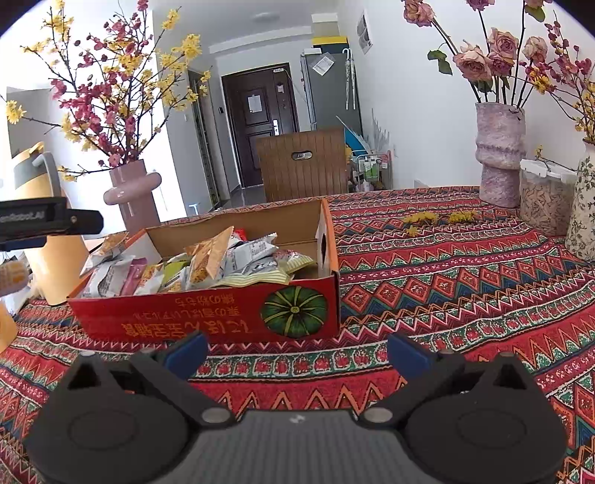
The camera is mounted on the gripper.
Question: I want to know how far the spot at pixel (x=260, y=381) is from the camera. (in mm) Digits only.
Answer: 219

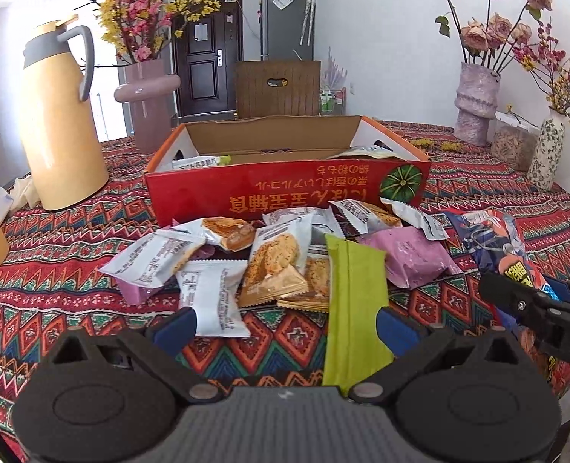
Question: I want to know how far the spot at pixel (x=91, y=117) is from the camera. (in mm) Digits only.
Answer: 350

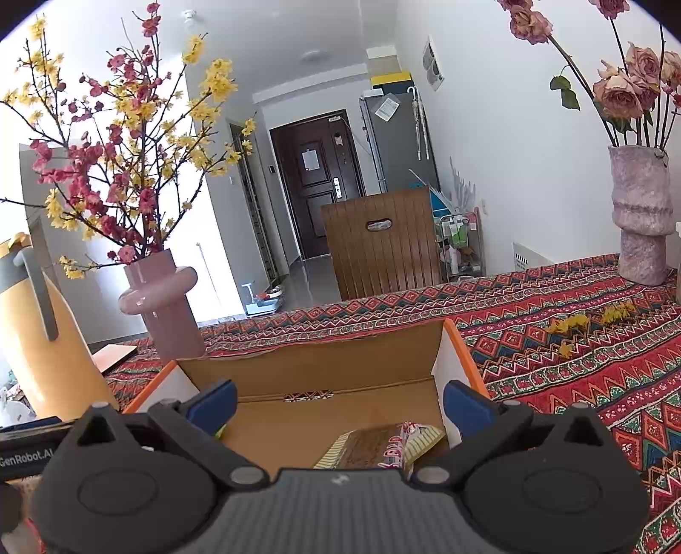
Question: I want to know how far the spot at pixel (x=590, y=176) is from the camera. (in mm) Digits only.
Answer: 621

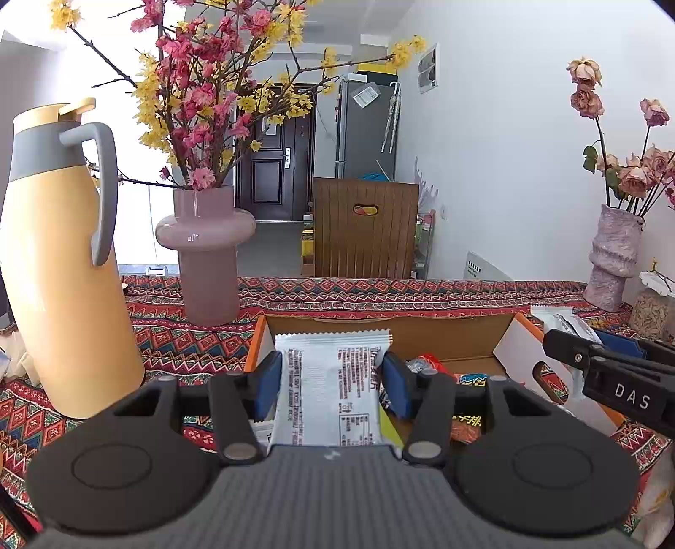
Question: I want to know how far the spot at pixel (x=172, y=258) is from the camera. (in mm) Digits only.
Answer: 2593

